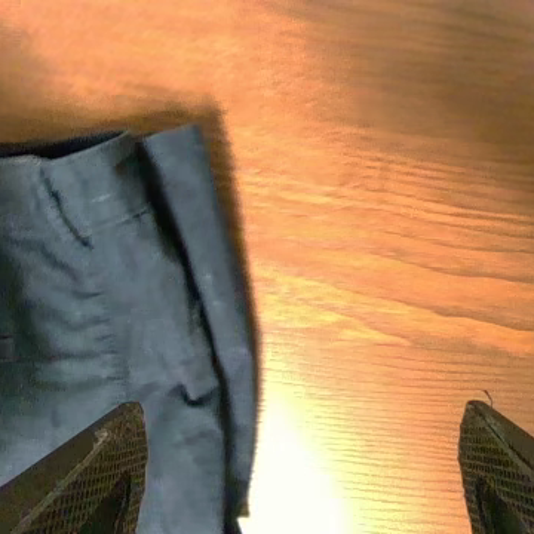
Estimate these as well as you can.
Prompt: What distance lies between the garment at (40,304) and the tips of the gripper in centimeters?
Response: 23.0

